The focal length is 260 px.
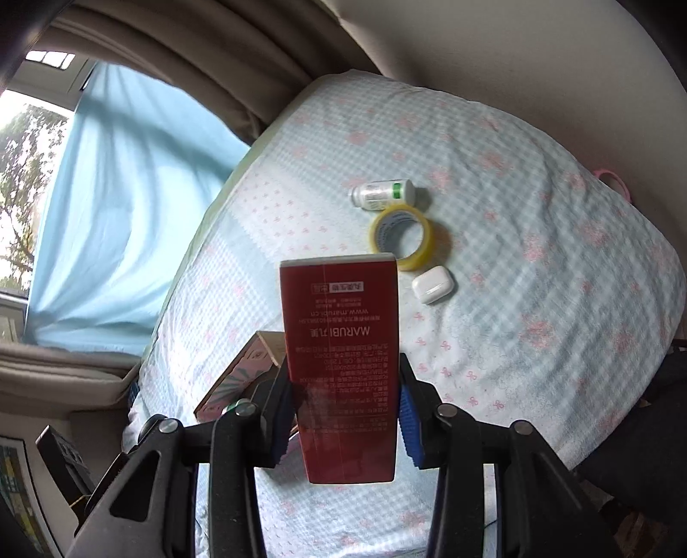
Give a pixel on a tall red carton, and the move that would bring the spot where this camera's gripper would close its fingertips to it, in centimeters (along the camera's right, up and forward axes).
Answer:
(341, 344), offset (-0.2, 1.9, -3.5)

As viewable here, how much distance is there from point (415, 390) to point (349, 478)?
0.195ft

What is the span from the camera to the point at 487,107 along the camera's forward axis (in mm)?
350

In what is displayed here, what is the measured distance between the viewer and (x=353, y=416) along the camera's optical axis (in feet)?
0.324

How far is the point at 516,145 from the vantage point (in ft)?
1.044

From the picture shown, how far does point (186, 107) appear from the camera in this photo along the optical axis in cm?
60.1

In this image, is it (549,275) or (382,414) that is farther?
(549,275)

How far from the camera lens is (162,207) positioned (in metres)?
0.789

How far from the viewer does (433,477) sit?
320 mm

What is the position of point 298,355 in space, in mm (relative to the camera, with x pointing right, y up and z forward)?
(-17, -23, 96)

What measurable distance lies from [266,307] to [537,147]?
0.609 meters

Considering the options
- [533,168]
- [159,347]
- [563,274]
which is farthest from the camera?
[159,347]

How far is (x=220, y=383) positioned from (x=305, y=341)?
0.463 meters

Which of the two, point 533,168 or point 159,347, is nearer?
point 533,168

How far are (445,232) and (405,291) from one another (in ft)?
0.368

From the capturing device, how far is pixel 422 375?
0.369m

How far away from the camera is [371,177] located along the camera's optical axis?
1.493ft

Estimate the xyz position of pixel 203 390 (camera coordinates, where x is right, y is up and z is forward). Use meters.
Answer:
(-0.400, -0.272, 0.635)
